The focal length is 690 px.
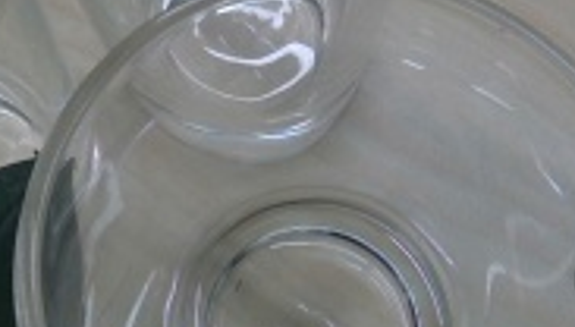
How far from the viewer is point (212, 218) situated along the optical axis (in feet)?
0.531

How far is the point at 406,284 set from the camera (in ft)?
0.525

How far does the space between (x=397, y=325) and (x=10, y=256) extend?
0.333ft

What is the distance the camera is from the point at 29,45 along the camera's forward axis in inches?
6.67

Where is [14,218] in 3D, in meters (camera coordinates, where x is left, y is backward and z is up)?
(0.031, -0.077, -0.006)

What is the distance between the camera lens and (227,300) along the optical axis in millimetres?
157

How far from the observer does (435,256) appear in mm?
161

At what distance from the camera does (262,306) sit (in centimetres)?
15.7

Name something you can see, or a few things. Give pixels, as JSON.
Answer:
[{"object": "glass", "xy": [344, 287]}]

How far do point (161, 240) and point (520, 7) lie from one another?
116 mm

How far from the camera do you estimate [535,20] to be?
188 millimetres

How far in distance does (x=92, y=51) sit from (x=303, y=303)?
86 millimetres

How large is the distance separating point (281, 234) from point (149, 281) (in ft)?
0.108

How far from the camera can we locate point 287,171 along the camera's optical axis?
16.7cm

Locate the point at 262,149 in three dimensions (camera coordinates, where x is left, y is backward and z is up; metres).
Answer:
(0.006, -0.166, 0.003)

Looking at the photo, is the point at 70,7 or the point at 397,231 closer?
the point at 397,231
